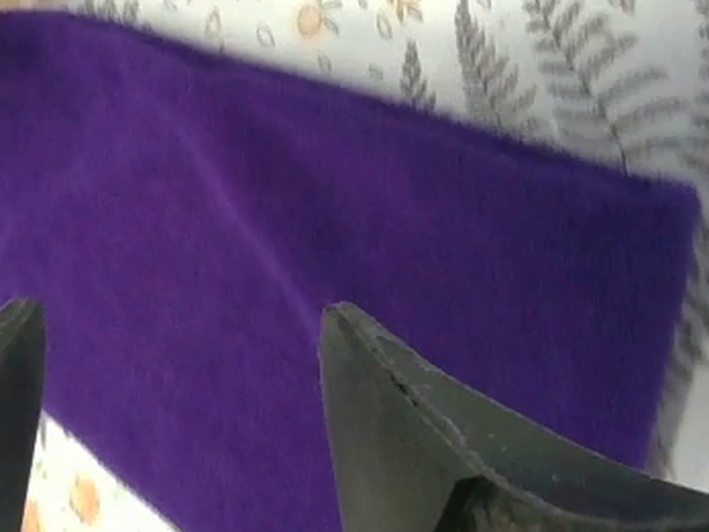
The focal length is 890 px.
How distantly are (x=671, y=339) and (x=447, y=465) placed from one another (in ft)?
0.401

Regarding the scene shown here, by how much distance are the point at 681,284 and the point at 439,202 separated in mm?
57

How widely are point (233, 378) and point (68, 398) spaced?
3.61 inches

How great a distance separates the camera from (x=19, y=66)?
0.332 meters

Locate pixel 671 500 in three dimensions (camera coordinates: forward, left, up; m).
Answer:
(0.075, -0.024, -0.018)

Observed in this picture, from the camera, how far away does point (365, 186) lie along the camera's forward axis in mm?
234

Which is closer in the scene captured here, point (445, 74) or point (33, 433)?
point (33, 433)

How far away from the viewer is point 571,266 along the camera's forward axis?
0.201 meters

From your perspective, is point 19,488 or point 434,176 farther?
point 434,176

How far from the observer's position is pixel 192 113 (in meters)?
0.269

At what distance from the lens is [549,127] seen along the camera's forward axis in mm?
211

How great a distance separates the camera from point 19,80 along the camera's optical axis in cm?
33.3

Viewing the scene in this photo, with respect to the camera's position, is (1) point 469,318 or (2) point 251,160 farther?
(2) point 251,160

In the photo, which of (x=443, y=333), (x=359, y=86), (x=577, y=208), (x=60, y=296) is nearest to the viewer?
(x=577, y=208)

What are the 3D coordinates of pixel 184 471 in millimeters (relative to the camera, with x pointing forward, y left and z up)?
(285, 56, -67)

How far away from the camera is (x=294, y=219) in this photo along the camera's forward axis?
0.248 meters

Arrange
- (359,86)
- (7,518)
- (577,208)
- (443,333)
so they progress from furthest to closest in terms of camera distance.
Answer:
(359,86)
(443,333)
(577,208)
(7,518)

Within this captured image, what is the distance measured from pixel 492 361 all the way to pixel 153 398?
12.7cm

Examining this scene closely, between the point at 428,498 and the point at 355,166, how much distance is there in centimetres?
15.7

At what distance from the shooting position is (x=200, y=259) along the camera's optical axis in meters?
0.276

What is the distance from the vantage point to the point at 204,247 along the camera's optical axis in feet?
0.898

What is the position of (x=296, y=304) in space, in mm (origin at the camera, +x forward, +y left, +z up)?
(248, 17, -11)

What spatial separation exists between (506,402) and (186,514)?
0.126 m
